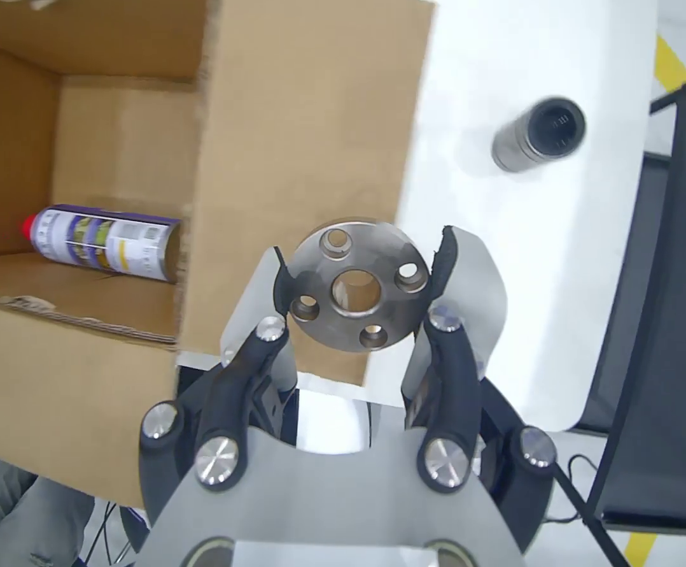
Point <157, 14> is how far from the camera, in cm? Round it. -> 19 centimeters
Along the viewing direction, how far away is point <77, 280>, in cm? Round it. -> 27 centimeters
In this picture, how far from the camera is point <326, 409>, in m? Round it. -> 0.40 meters
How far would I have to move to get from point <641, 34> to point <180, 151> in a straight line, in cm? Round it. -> 51 centimeters
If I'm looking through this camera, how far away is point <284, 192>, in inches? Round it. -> 7 inches
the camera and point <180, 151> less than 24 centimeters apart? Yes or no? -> no
